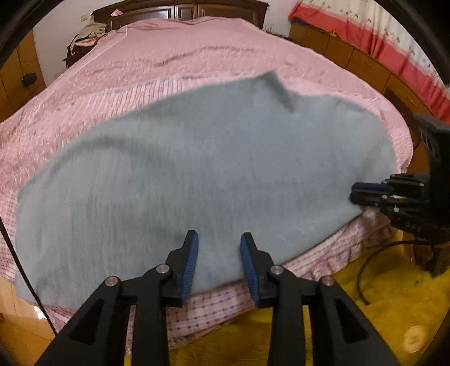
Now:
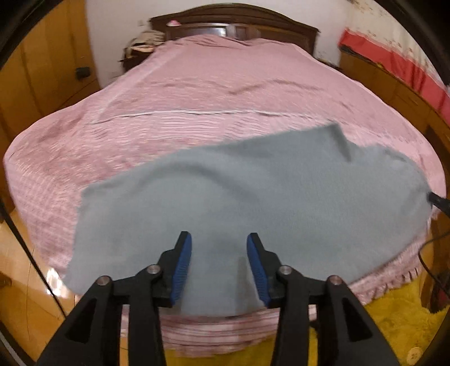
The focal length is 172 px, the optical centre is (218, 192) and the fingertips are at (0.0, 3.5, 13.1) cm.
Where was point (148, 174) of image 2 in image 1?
[61, 160]
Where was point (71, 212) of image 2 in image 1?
[11, 218]
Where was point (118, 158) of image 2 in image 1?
[43, 152]
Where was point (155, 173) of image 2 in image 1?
[66, 157]
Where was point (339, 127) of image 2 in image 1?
[274, 75]
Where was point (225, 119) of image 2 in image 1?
[144, 89]
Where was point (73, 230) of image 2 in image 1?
[14, 237]
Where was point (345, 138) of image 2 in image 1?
[285, 88]
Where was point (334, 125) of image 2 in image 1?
[268, 73]
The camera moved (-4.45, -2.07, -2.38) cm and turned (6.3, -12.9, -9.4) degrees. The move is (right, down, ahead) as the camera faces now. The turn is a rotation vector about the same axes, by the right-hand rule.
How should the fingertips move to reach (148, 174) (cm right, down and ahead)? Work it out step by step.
In image 1: (61, 160)
Lens distortion: too large to triangulate
Depth by eye ≈ 17.7 cm
Right of the camera ≈ -7.7 cm
Down from the camera ≈ -1.9 cm
Offset = (right, down, depth) - fingertips = (-7.7, -1.9, 17.7) - (0.0, 3.5, 13.1) = (-7.7, -5.4, 4.6) cm
Would the fingertips close on that exact spot? no
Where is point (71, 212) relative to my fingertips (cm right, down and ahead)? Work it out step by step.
In image 1: (11, 218)
Lens distortion: too large to triangulate
Depth by eye ≈ 16.7 cm
Right of the camera ≈ -19.7 cm
Down from the camera ≈ 2.8 cm
Offset = (right, down, depth) - fingertips = (-19.7, 2.8, 16.7) - (0.0, 3.5, 13.1) = (-19.7, -0.7, 3.6) cm
Would the fingertips close on that exact spot? no
